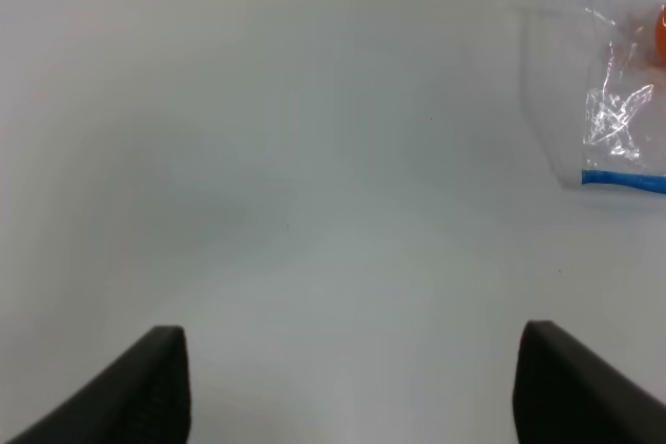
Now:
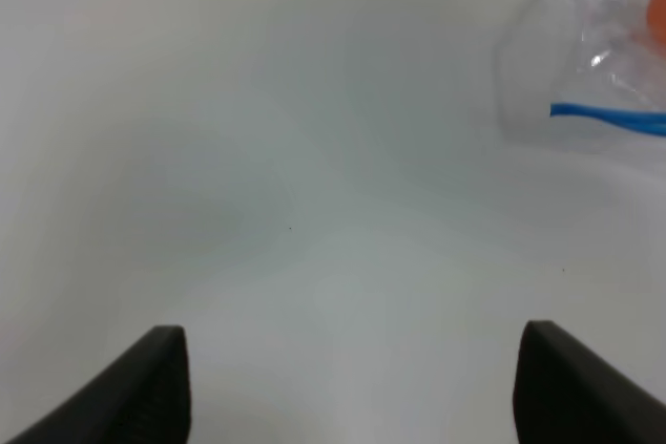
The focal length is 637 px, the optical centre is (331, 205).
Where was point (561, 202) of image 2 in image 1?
[564, 213]
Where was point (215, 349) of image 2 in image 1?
[214, 345]
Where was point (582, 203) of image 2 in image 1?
[585, 215]
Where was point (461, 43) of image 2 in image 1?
[471, 51]
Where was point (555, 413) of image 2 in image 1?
on the gripper
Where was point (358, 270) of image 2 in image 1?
[359, 273]
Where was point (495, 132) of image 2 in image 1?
[501, 141]
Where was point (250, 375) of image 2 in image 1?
[248, 373]
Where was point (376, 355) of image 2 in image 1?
[374, 358]
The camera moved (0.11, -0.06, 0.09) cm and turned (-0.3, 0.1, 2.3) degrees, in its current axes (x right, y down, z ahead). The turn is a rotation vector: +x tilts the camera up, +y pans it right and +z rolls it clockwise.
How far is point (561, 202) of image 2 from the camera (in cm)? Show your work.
Match in image 1: (564, 213)
Lens distortion: small
Corrected for the turn = (564, 213) rotated by (0.3, -0.1, -2.3) degrees = (563, 200)
Parallax in x = 563 − 561 = 2 px, too small to triangulate
Estimated depth ≈ 31.6 cm
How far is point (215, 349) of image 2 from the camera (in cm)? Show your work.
Match in image 1: (214, 345)
Lens distortion: small
Corrected for the turn = (214, 345) rotated by (0.3, -0.1, -2.3) degrees = (219, 346)
Parallax in x = 219 − 215 = 4 px, too small to triangulate
Estimated depth ≈ 26.5 cm
